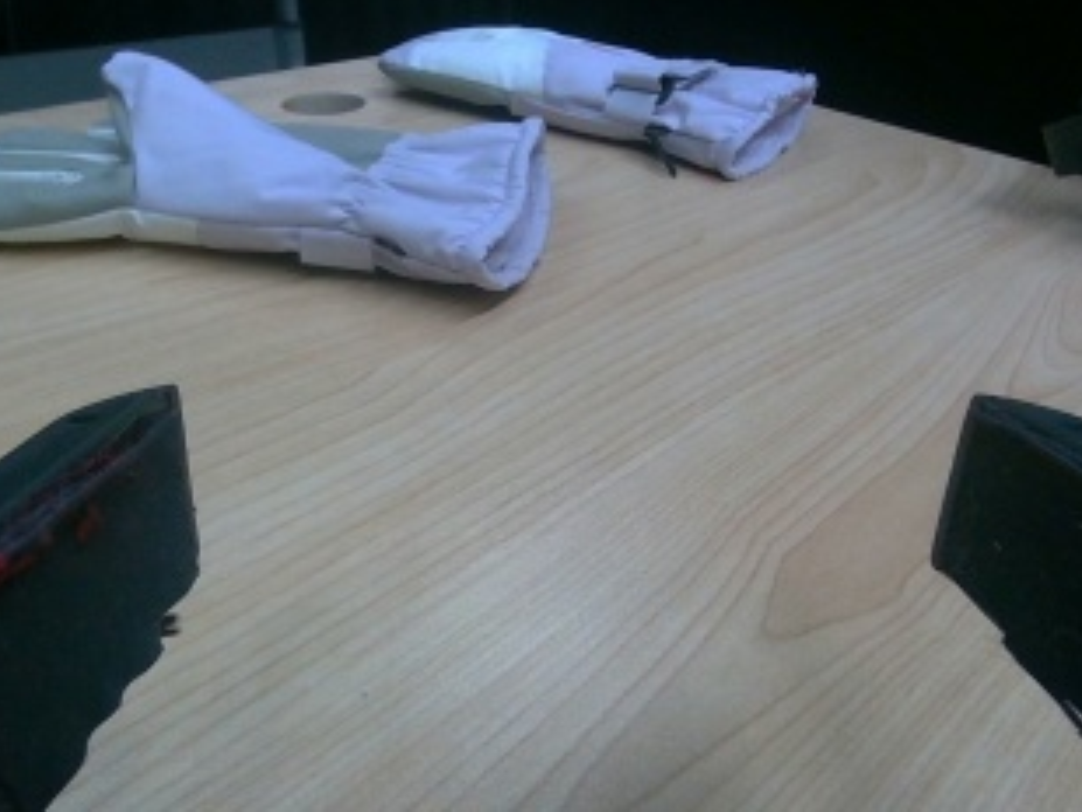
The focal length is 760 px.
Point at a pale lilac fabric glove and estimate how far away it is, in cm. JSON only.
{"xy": [719, 113], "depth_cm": 36.4}
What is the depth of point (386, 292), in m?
0.270
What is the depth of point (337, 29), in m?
1.161
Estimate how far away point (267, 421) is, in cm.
20.9
